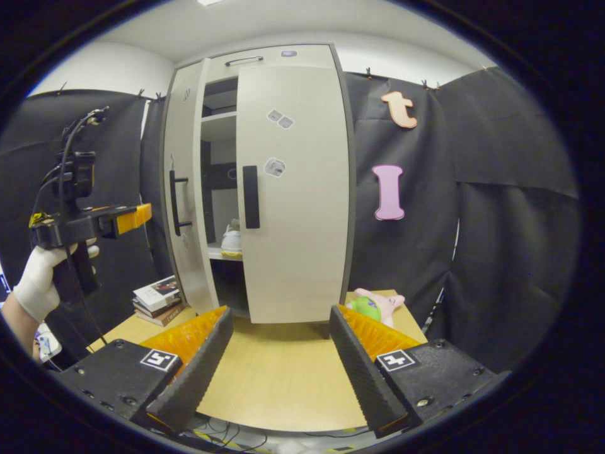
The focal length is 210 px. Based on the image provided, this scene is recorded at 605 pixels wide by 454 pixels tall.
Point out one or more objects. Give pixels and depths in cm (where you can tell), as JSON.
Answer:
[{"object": "tall beige shoe cabinet", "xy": [289, 57]}, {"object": "white shoe", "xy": [231, 240], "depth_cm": 51.0}, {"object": "wooden table", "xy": [276, 378], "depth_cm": 39.5}]

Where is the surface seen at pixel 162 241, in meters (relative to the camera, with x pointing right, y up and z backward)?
(-0.844, -0.095, -1.021)

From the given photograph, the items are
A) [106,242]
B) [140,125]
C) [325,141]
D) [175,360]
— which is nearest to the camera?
[175,360]

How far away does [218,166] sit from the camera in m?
0.755

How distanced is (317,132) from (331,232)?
268 millimetres

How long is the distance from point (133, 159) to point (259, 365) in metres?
1.339

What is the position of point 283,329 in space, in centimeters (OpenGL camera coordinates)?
(-5.5, -40.5, -62.4)

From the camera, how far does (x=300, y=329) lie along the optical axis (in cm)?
62.9

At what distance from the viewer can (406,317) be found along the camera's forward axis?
71.5 cm

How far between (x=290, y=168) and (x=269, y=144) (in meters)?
0.078

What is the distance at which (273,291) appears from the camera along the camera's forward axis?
51.1 cm

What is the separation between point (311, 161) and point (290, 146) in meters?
0.059

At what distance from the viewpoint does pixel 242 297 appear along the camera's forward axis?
2.087 feet

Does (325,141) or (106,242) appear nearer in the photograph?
(325,141)

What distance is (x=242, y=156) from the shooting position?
0.412 meters

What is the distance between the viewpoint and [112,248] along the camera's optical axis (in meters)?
0.739

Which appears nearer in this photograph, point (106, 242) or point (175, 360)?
point (175, 360)

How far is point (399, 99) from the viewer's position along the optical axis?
0.827m
